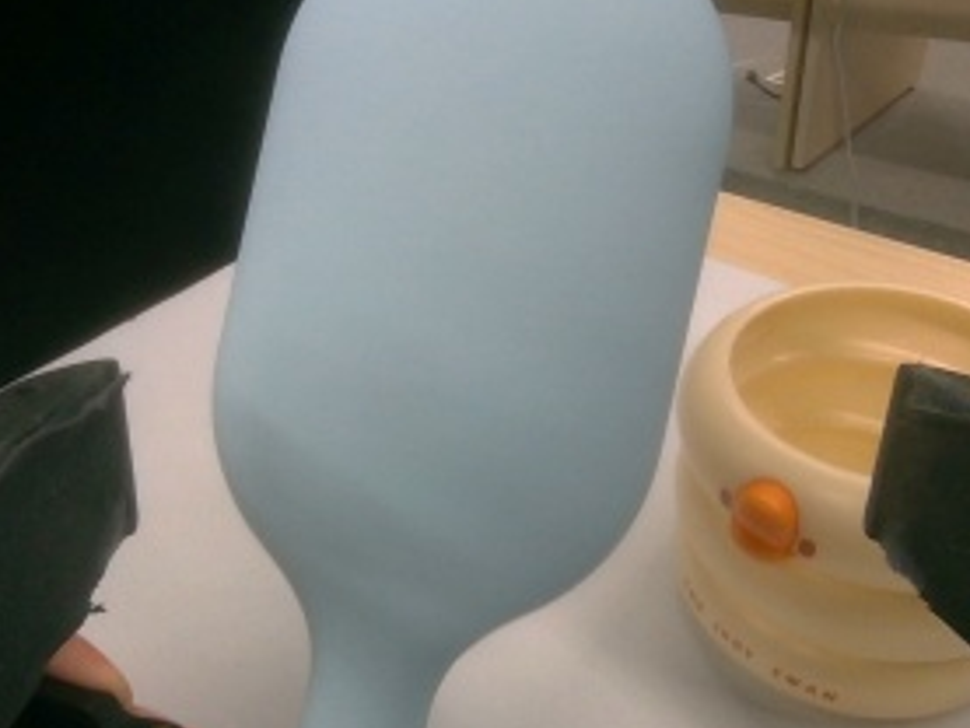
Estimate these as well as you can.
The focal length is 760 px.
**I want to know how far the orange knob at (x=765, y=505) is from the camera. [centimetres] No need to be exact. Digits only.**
19

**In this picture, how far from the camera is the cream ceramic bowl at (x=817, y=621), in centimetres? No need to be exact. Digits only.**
20

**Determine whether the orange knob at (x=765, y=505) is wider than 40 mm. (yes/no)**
No

